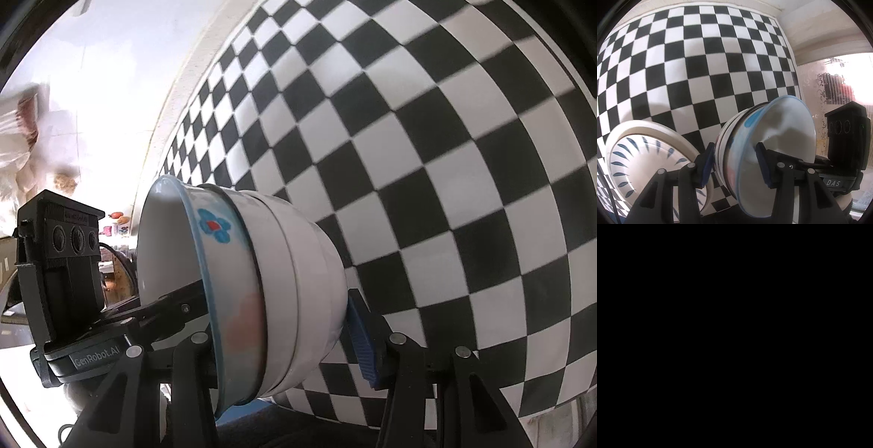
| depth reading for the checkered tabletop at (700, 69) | 0.152m |
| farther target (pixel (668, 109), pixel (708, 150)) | pixel (668, 109) |
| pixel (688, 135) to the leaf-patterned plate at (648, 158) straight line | 0.075m |
